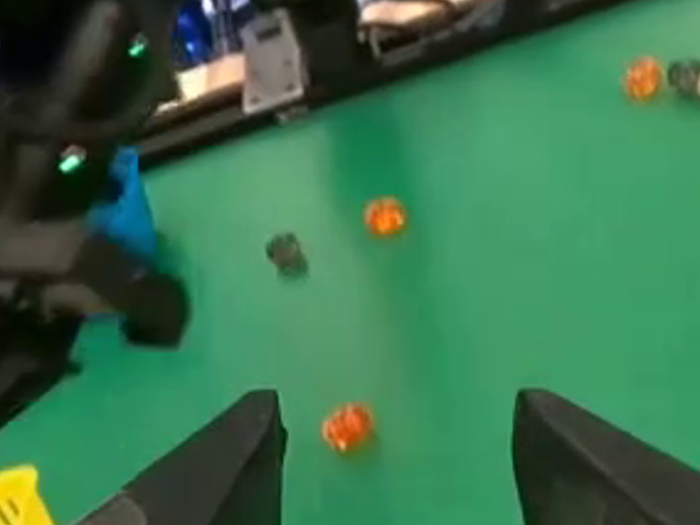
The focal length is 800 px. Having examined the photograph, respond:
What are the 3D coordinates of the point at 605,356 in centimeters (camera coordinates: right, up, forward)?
(11.5, -4.3, 36.5)

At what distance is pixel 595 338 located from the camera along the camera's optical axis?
1.227 feet

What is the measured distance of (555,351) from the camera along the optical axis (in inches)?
14.82

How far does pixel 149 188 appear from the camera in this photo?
2.097 ft

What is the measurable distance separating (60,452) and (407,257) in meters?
0.224

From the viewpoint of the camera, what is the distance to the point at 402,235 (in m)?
0.485

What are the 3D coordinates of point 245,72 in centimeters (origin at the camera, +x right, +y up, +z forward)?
(-9.2, 16.5, 69.7)

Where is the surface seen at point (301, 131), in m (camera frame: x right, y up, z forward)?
(-0.038, 0.102, 0.629)

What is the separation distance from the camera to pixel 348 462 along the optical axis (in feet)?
1.200

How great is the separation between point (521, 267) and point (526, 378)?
0.077 m

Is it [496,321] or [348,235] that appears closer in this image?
[496,321]

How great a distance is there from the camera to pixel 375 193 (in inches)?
20.76

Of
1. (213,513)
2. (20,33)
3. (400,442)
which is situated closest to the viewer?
(213,513)

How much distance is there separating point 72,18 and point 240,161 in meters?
0.342

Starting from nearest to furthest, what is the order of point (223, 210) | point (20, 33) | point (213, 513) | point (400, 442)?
point (213, 513), point (20, 33), point (400, 442), point (223, 210)

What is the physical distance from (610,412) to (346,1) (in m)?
0.389

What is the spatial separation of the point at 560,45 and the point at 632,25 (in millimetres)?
51

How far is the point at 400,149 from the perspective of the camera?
56.2 cm

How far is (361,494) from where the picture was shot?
0.349 metres

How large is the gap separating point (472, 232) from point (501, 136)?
0.322ft

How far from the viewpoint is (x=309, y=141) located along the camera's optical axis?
0.610m

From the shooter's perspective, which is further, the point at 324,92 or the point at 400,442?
the point at 324,92

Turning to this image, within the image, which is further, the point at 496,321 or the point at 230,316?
the point at 230,316
